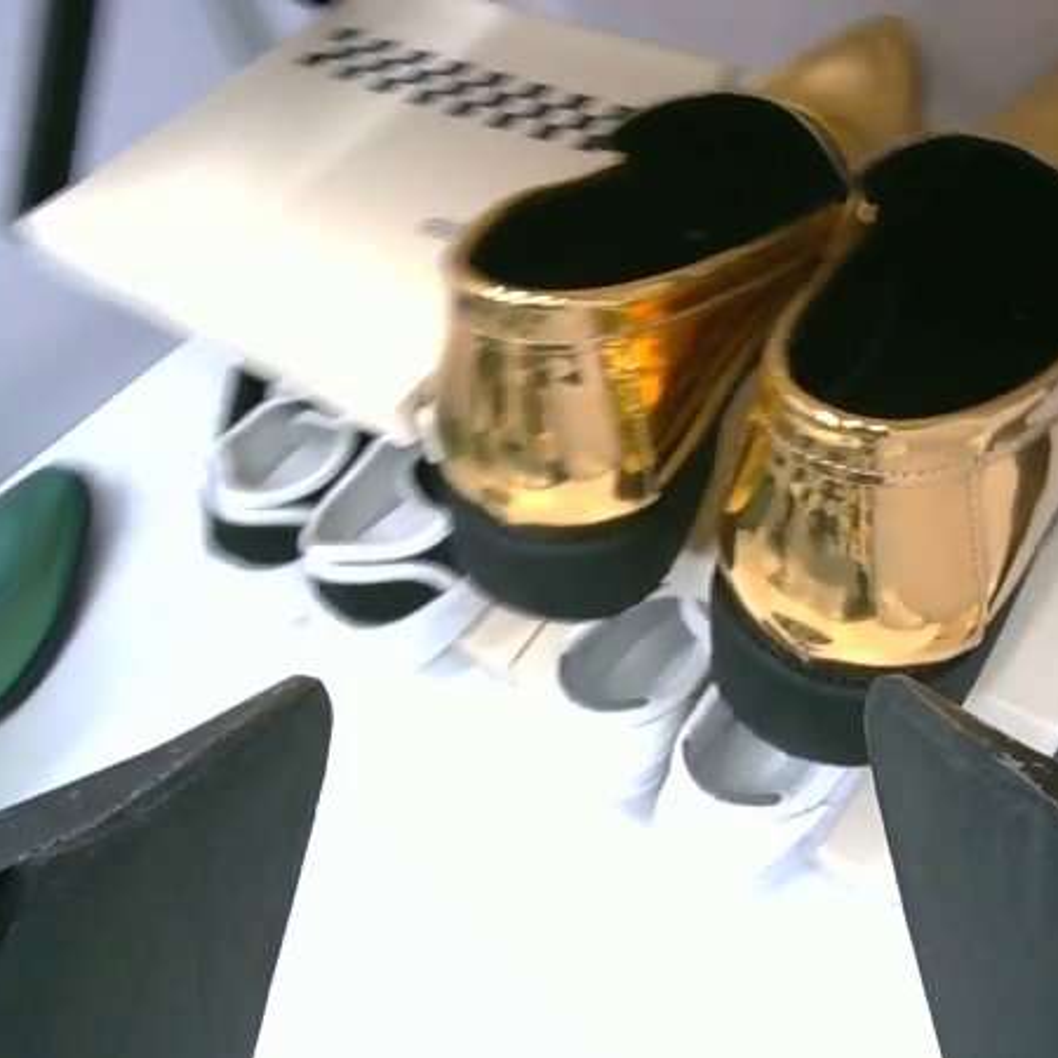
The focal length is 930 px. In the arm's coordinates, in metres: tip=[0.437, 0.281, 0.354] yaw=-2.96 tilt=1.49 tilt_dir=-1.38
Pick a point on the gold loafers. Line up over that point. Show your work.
Gold loafers: at (856, 530)
Where the gripper would land: (655, 1032)
Gap right in the image ≈ 0.053 m
Gap up in the image ≈ 0.048 m
Image right, in the arm's axes = (cos(yaw), sin(yaw)) = (cos(-2.96), sin(-2.96)) = (-0.984, -0.181)
Image up, in the arm's axes = (-sin(yaw), cos(yaw)) = (0.181, -0.984)
Move = gap right × image right + gap up × image up = 0.053 × (-0.984, -0.181) + 0.048 × (0.181, -0.984) = (-0.043, -0.057) m
Goal = tip + move = (0.437, 0.281) + (-0.043, -0.057) = (0.394, 0.224) m
Length of the move = √((-0.043)² + (-0.057)²) = 0.071 m
Lined up already (within 0.02 m)? 0.071 ≥ 0.02, so no
